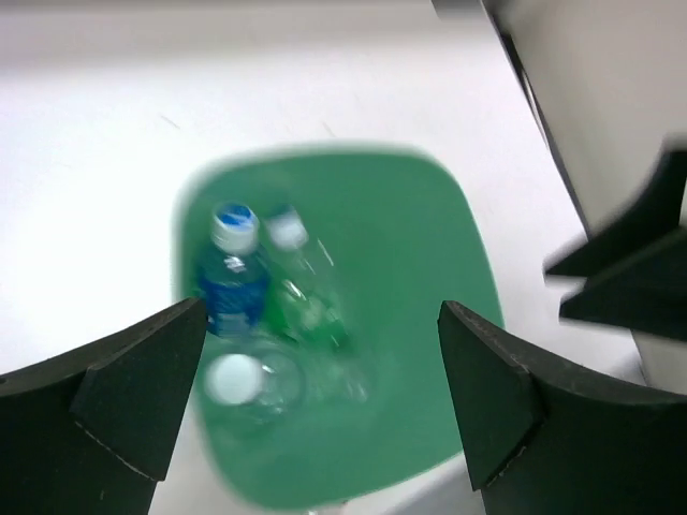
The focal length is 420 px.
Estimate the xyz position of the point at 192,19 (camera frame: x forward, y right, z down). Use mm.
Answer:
(535, -183, -310)

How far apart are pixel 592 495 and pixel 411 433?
252 millimetres

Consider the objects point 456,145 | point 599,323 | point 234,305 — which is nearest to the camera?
point 599,323

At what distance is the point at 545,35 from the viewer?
75.9cm

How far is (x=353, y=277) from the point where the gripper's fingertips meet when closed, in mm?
271

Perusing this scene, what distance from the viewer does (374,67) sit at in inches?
24.44

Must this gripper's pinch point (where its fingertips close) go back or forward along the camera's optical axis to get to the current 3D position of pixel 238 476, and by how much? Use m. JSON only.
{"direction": "forward", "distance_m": 0.077}

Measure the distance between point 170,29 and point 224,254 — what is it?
373mm

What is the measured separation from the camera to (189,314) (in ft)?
0.439

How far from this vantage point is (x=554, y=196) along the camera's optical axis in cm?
69.2

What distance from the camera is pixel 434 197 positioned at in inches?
12.50

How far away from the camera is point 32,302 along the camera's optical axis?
413 mm

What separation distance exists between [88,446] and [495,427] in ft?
0.283

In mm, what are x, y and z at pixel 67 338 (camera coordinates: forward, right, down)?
(417, -268, 77)

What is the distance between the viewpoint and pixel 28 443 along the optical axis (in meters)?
0.065

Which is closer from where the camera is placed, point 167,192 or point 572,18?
point 167,192

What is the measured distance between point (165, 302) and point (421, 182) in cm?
30.3

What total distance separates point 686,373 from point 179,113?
2.855ft

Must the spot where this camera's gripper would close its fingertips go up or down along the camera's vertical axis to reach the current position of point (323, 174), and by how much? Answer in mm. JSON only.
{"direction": "up", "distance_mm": 82}

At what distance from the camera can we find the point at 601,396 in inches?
2.57

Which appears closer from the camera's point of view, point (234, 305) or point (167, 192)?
point (234, 305)

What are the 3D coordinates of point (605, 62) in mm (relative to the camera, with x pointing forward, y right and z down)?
(681, 442, -325)

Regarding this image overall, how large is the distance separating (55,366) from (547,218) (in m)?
0.720

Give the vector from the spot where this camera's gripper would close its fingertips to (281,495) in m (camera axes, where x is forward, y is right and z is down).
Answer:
(0.079, -0.024, 0.111)

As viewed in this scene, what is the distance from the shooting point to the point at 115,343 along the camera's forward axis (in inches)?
3.87

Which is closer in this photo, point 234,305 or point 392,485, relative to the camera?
point 392,485

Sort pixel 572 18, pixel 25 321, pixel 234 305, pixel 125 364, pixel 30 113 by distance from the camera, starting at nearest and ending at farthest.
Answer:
pixel 125 364, pixel 234 305, pixel 25 321, pixel 30 113, pixel 572 18
